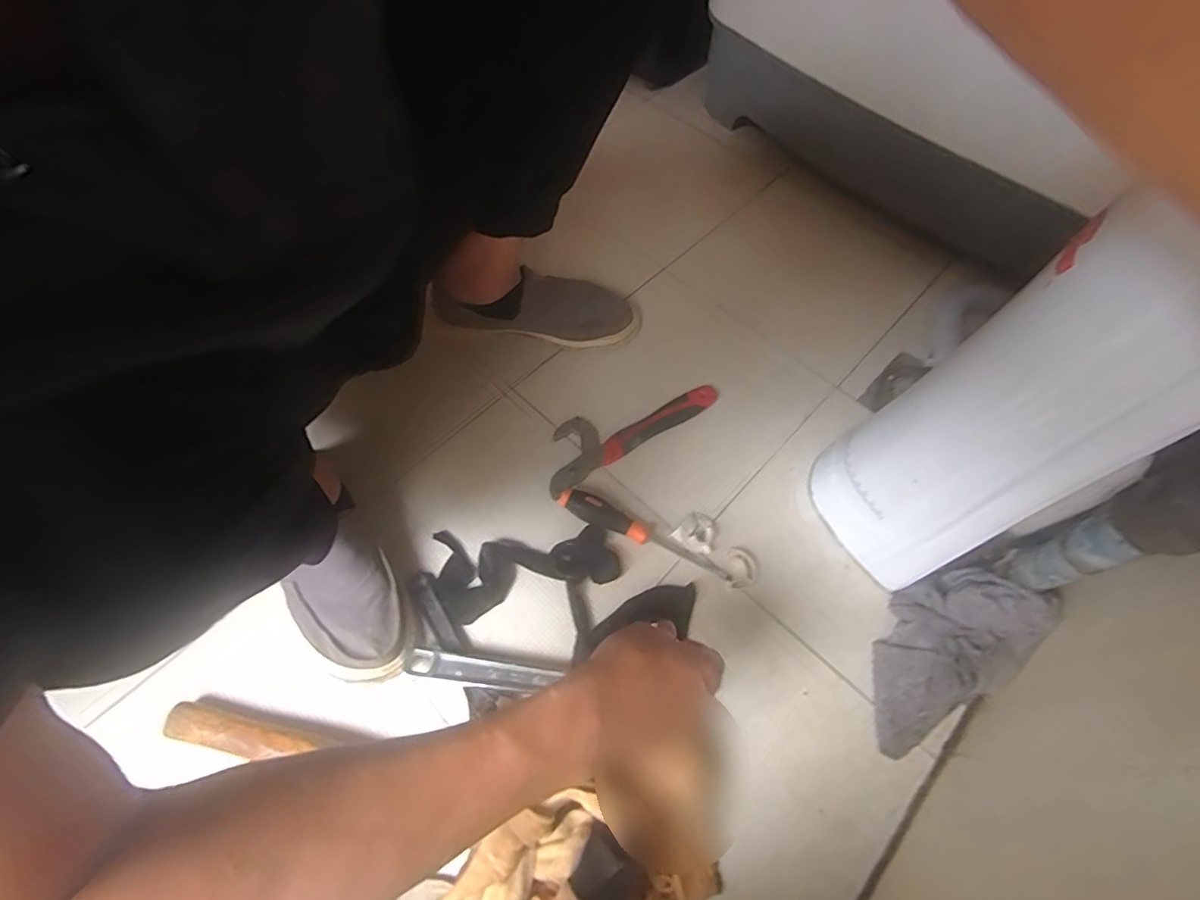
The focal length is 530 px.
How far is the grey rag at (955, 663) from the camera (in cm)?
51.4
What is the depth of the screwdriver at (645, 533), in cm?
58.4
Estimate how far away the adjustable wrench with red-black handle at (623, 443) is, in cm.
65.5
